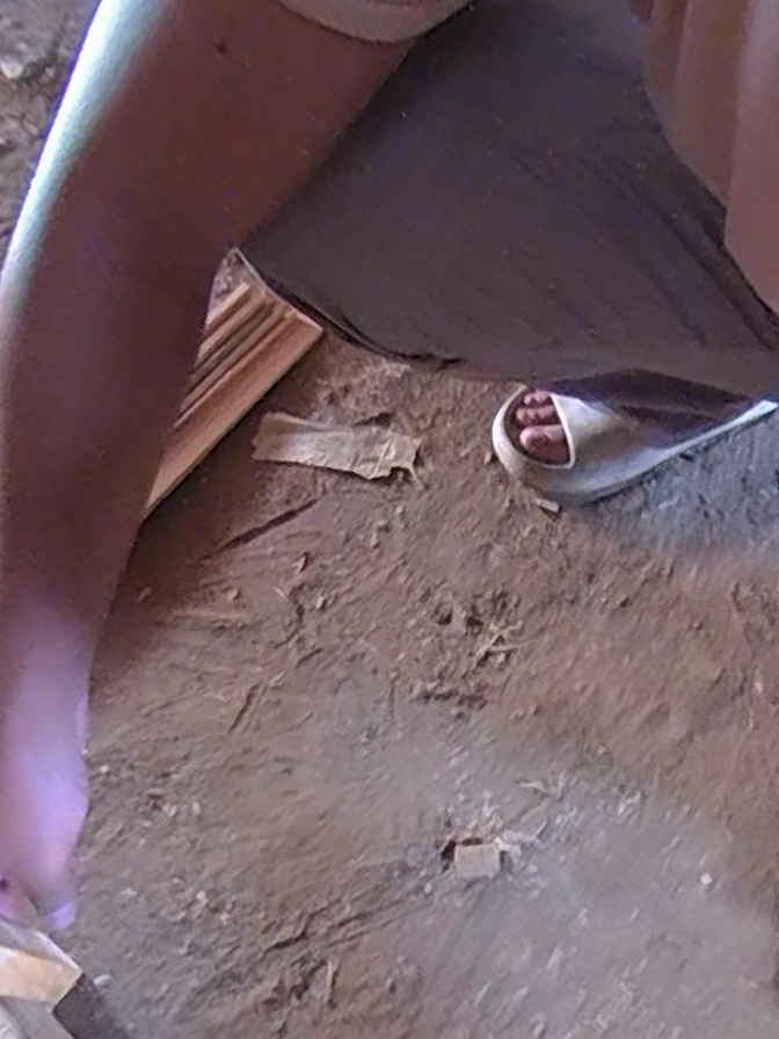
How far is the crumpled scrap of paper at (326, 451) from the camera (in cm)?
72.5
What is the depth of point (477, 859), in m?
0.519
